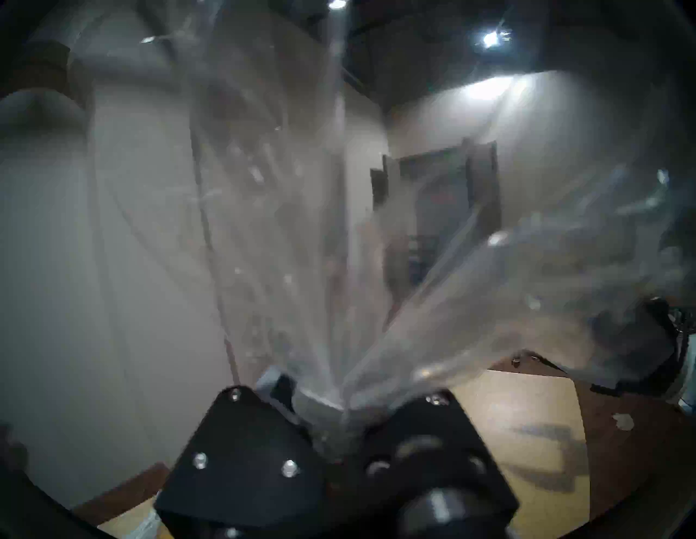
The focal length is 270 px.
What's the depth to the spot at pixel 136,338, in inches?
42.3 in
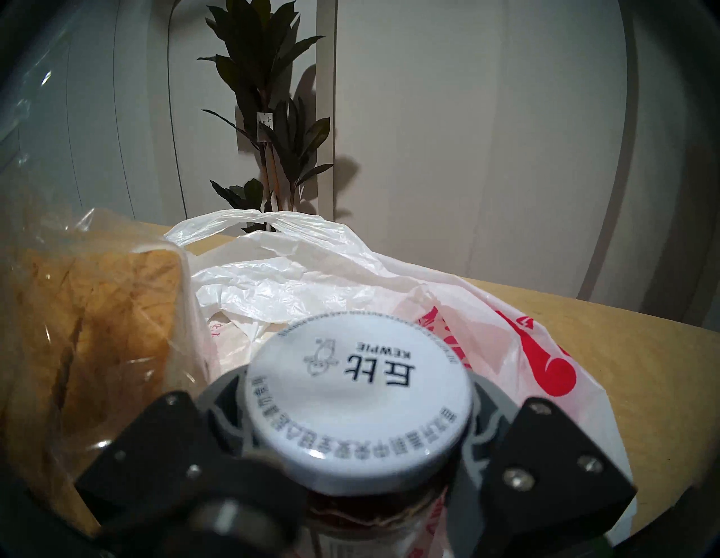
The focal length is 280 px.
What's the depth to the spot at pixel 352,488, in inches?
2.2 in
